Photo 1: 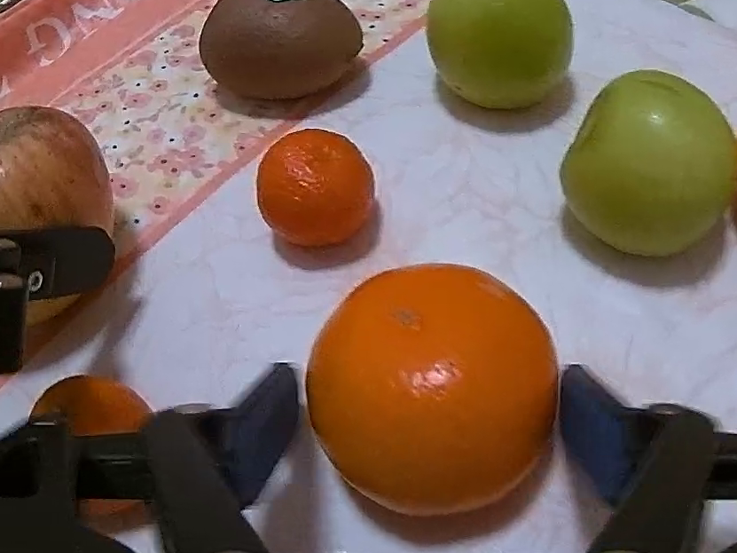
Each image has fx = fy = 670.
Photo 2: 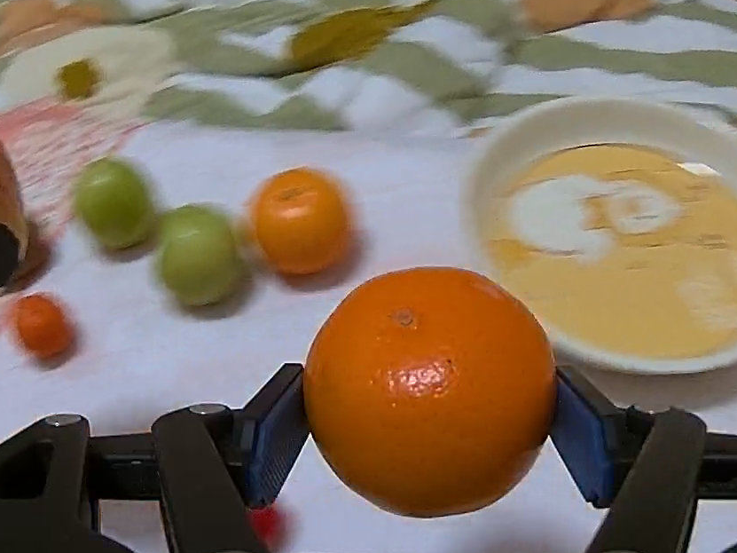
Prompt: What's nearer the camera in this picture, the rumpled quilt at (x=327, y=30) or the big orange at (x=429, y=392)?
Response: Going with the big orange.

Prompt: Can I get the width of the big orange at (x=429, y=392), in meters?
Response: My estimate is 0.048 m.

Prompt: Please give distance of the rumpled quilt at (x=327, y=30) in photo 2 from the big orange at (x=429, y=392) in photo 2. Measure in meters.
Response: Best guess: 0.795 m.

